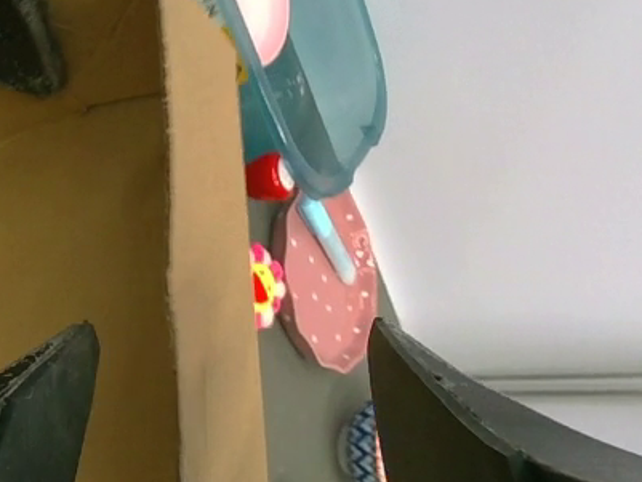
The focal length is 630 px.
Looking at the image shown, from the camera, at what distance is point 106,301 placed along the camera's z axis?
214mm

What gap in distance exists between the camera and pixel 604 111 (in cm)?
64.1

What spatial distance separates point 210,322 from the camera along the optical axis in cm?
16.7

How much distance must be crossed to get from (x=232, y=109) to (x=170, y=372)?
0.290ft

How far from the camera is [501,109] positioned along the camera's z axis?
668 millimetres

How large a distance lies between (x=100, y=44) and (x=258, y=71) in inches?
9.24

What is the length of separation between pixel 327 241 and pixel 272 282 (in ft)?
0.379

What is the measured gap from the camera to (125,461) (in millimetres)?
198

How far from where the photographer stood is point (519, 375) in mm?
846

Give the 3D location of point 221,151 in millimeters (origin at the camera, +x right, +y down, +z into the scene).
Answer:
(-30, -27, 190)

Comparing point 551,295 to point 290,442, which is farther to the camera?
point 551,295

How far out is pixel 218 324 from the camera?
172 mm

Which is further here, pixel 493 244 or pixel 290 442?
pixel 493 244

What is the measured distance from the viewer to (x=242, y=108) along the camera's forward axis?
0.451 meters

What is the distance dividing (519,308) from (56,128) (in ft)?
2.191

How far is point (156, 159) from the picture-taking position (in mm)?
219

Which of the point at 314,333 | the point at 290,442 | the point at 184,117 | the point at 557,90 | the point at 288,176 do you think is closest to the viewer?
the point at 184,117

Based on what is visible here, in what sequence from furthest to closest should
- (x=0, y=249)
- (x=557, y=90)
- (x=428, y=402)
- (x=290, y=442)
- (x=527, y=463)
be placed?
(x=557, y=90)
(x=290, y=442)
(x=0, y=249)
(x=428, y=402)
(x=527, y=463)

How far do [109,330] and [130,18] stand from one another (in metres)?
0.103

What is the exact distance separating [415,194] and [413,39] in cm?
18.0

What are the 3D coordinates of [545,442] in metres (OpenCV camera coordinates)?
(0.029, 0.026, 0.085)

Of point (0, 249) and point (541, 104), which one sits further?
point (541, 104)

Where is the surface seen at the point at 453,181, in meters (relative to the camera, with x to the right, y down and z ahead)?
(0.147, -0.066, 0.727)
